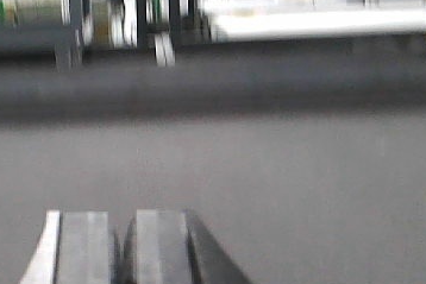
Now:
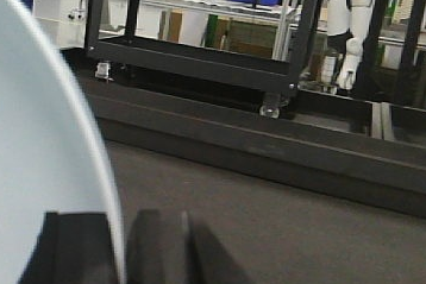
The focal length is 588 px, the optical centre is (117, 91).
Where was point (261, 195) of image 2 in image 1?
[59, 137]
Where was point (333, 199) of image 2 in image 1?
[129, 123]
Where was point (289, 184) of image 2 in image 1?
[87, 122]
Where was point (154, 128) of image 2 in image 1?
out of view
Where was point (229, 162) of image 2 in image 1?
[23, 117]
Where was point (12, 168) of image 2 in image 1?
out of view
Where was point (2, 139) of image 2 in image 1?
out of view
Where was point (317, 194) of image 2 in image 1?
[113, 123]
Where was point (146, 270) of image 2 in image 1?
on the gripper
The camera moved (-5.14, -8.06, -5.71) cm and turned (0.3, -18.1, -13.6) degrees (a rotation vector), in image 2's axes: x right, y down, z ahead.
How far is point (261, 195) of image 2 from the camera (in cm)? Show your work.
Match in image 1: (59, 137)
Lens distortion: small
Corrected for the turn = (59, 137) rotated by (-0.3, 18.1, 13.6) degrees = (235, 148)
Parallax in y = 148 - 195 = -47 px
Pixels from centre = 148 - 91 = 57 px
Depth = (focal length * move down - pixels from centre * move ahead) / parallax = (588 * (-8.06) - 57 * (-5.71)) / (-47) = (-4739.28 - (-325.47)) / (-47) = -4413.81 / (-47) = 93.9 cm
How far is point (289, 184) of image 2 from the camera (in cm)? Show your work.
Match in image 1: (87, 122)
Lens distortion: small
Corrected for the turn = (87, 122) rotated by (-0.3, 18.1, 13.6) degrees = (268, 141)
Parallax in y = 141 - 184 = -43 px
Pixels from centre = 141 - 91 = 50 px
Depth = (focal length * move down - pixels from centre * move ahead) / parallax = (588 * (-8.06) - 50 * (-5.71)) / (-43) = (-4739.28 - (-285.5)) / (-43) = -4453.78 / (-43) = 103.6 cm
